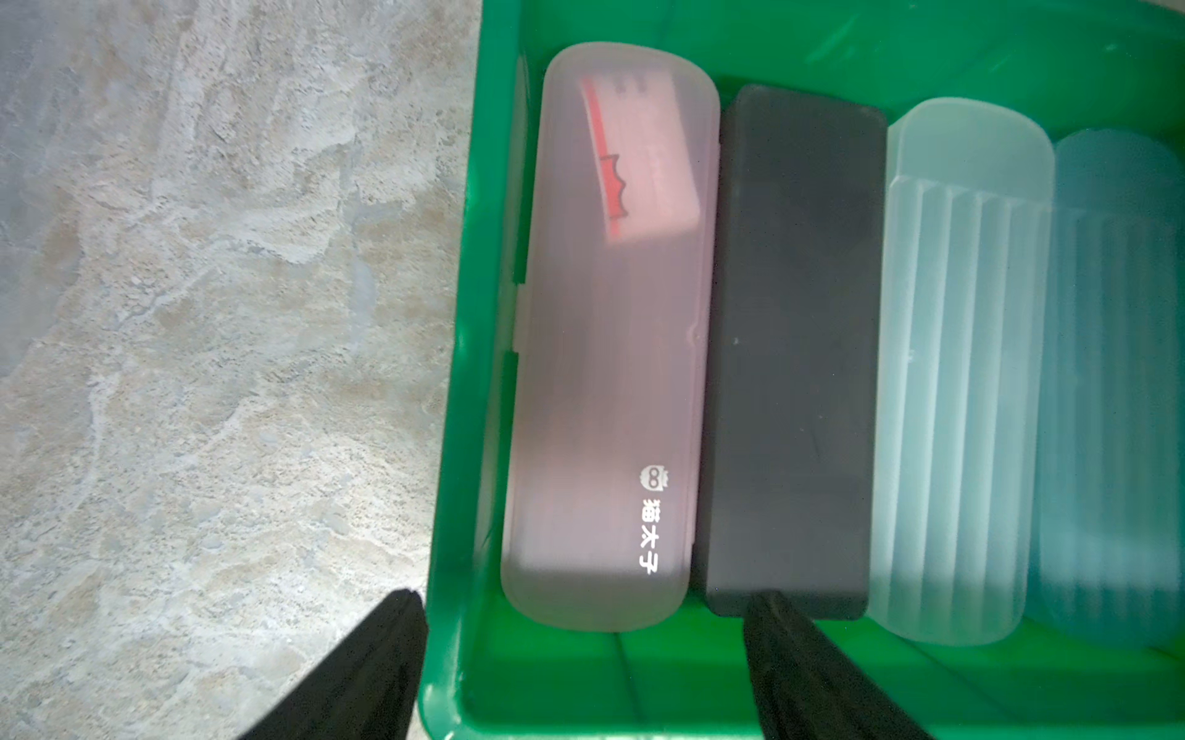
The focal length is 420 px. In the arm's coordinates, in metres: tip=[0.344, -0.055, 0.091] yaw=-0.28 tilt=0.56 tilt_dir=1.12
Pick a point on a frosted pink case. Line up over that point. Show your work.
Frosted pink case: pixel (611, 319)
Going straight down, the gripper lands at: (569, 531)
Error right in the picture ≈ 0.016 m
Error up in the picture ≈ 0.074 m
Picture right, in the arm's axes = (cos(yaw), sin(yaw)) = (cos(-0.28), sin(-0.28)) = (0.961, -0.276)
Picture up, in the arm's axes = (-sin(yaw), cos(yaw)) = (0.276, 0.961)
Move = error right × picture right + error up × picture up = 0.016 × (0.961, -0.276) + 0.074 × (0.276, 0.961) = (0.036, 0.067) m
Goal = tip + move = (0.344, -0.055) + (0.036, 0.067) = (0.380, 0.012) m
Distance to move = √(0.036² + 0.067²) = 0.076 m
Lined up before the move (within 0.02 m)? 0.076 ≥ 0.02, so no
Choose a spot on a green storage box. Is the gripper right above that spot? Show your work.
Green storage box: pixel (940, 44)
Going straight down, the gripper lands at: (569, 531)
Error right in the picture ≈ 0.136 m
Error up in the picture ≈ 0.168 m
Picture right, in the arm's axes = (cos(yaw), sin(yaw)) = (cos(-0.28), sin(-0.28)) = (0.961, -0.276)
Picture up, in the arm's axes = (-sin(yaw), cos(yaw)) = (0.276, 0.961)
Move = error right × picture right + error up × picture up = 0.136 × (0.961, -0.276) + 0.168 × (0.276, 0.961) = (0.177, 0.124) m
Goal = tip + move = (0.344, -0.055) + (0.177, 0.124) = (0.521, 0.069) m
Distance to move = √(0.177² + 0.124²) = 0.216 m
Lined up (within 0.02 m)? 0.216 ≥ 0.02, so no
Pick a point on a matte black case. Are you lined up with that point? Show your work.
Matte black case: pixel (784, 525)
Going straight down, the gripper lands at: (569, 531)
Error right in the picture ≈ 0.082 m
Error up in the picture ≈ 0.001 m
Picture right, in the arm's axes = (cos(yaw), sin(yaw)) = (cos(-0.28), sin(-0.28)) = (0.961, -0.276)
Picture up, in the arm's axes = (-sin(yaw), cos(yaw)) = (0.276, 0.961)
Move = error right × picture right + error up × picture up = 0.082 × (0.961, -0.276) + 0.001 × (0.276, 0.961) = (0.079, -0.022) m
Goal = tip + move = (0.344, -0.055) + (0.079, -0.022) = (0.423, -0.077) m
Distance to move = √(0.079² + (-0.022)²) = 0.082 m
Lined up (within 0.02 m)? 0.082 ≥ 0.02, so no
